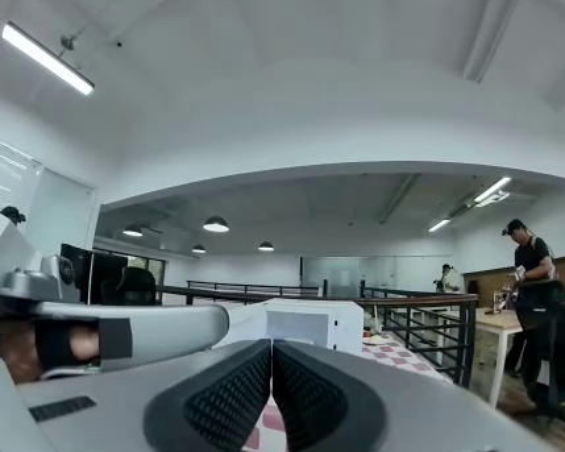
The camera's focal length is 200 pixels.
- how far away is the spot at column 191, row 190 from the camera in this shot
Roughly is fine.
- 88 inches
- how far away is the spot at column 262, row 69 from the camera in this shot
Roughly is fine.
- 91 inches
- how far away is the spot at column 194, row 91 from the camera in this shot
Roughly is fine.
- 102 inches
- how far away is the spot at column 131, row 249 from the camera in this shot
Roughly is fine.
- 191 inches
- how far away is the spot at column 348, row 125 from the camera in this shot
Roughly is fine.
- 71 inches
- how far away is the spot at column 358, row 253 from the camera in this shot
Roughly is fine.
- 207 inches
